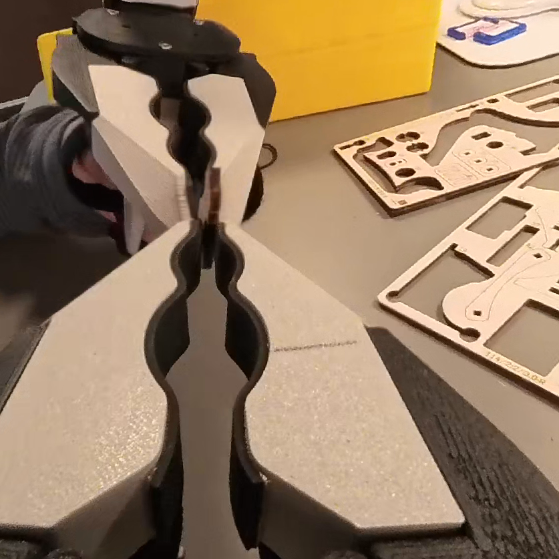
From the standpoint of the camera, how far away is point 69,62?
198 millimetres

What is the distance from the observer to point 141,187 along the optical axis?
16.2 cm

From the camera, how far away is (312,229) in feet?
1.028

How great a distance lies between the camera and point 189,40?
0.230 m

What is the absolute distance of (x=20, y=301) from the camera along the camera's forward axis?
0.304m

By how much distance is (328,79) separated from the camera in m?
0.398

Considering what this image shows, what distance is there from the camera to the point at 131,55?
213mm

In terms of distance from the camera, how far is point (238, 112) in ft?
0.655

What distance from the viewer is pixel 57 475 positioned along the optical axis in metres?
0.067
